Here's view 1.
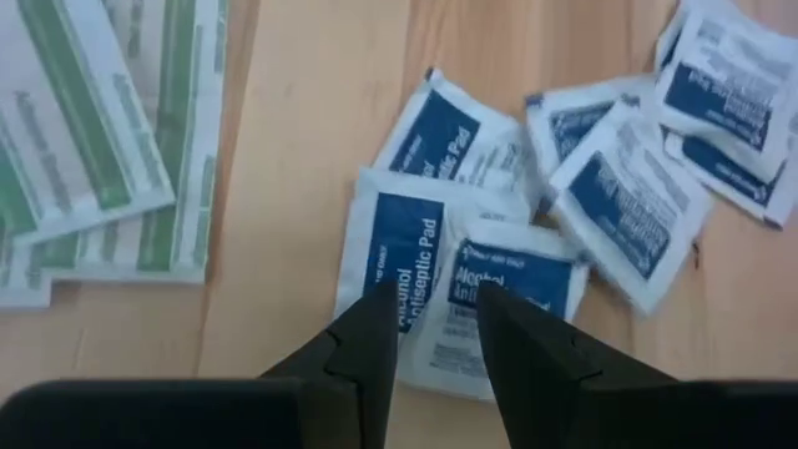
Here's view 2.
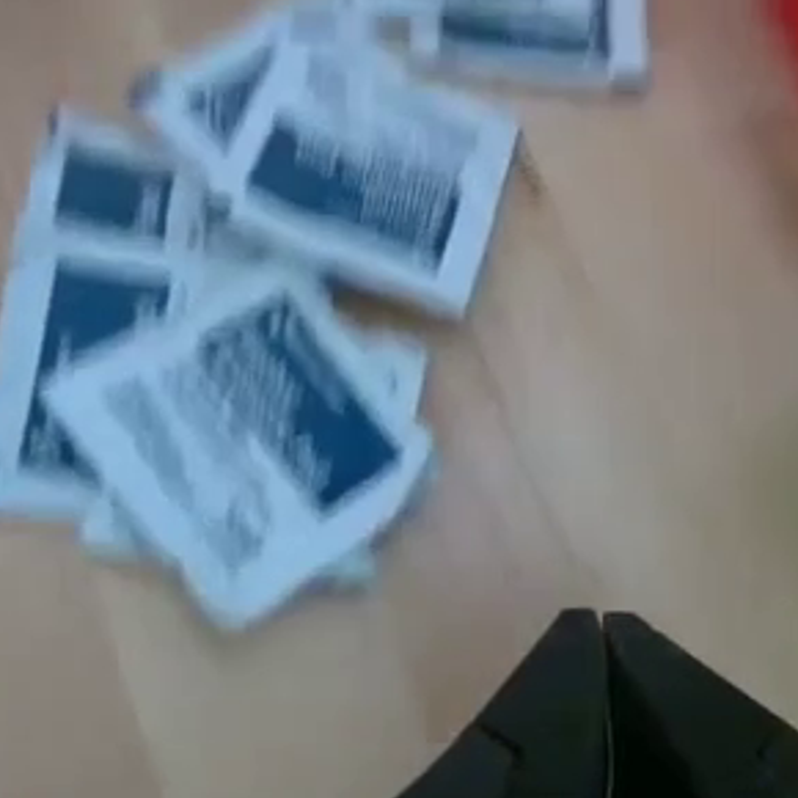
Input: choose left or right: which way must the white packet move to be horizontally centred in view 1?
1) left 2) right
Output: 1
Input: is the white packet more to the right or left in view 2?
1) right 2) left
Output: 2
